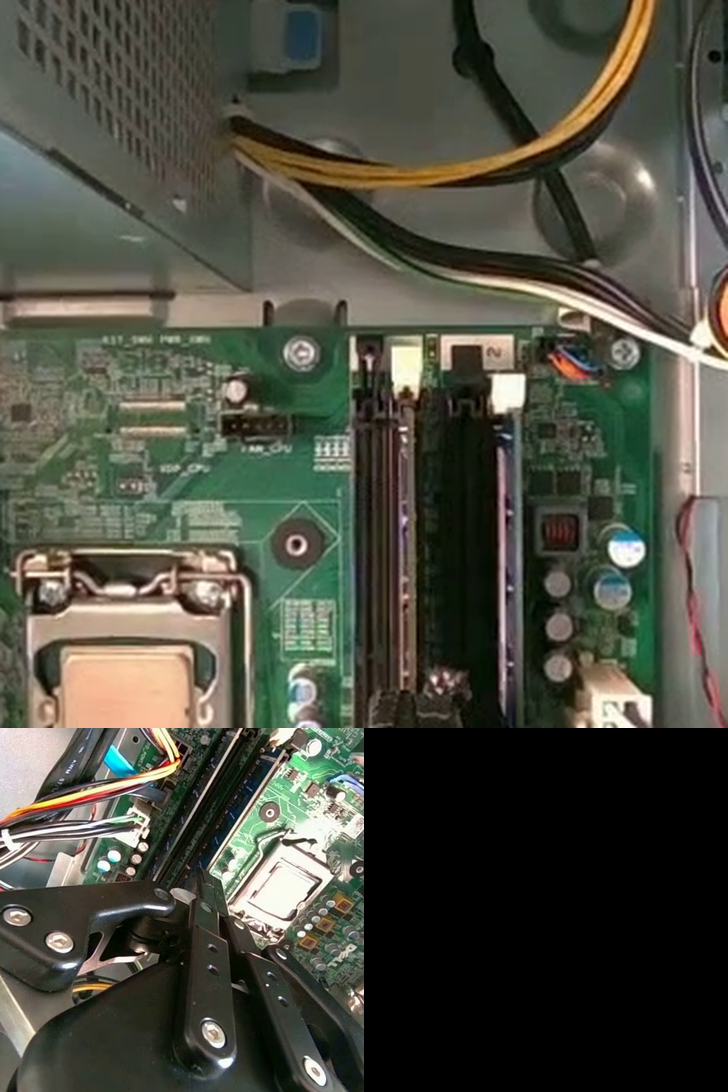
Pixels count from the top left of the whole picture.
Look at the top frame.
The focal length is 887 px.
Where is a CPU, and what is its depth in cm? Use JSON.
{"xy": [123, 720], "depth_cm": 19.5}
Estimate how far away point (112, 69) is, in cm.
10.7
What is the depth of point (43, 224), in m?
0.122
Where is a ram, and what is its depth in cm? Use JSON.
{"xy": [406, 549], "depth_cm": 18.2}
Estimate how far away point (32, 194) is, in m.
0.104
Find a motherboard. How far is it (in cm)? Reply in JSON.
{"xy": [165, 470], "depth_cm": 20.1}
